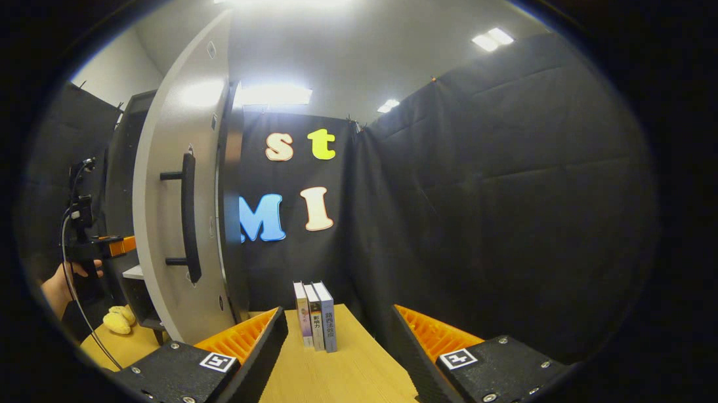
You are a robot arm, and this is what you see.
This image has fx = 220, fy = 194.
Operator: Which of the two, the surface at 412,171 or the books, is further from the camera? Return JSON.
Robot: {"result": "surface at 412,171"}
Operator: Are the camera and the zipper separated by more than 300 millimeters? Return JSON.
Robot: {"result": null}
